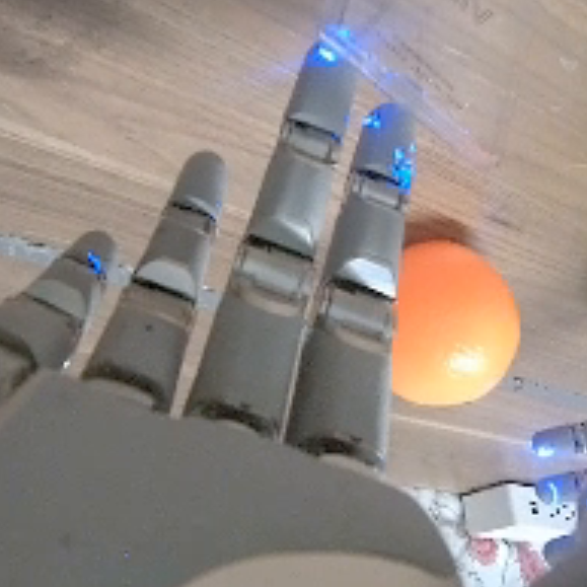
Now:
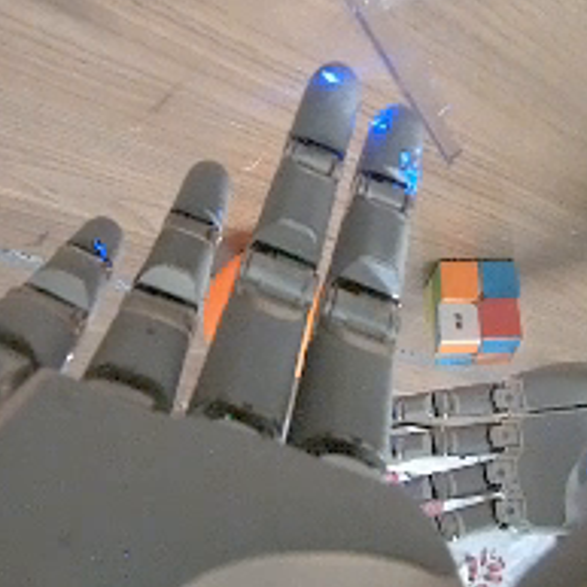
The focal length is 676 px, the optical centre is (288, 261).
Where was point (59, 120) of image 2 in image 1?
[234, 57]
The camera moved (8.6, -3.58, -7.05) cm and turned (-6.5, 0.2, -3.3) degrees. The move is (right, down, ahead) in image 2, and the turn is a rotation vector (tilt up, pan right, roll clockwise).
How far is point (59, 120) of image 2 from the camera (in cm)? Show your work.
In image 1: (234, 57)
Lens distortion: small, but non-square pixels can throw off triangulation
Depth ≈ 29.8 cm
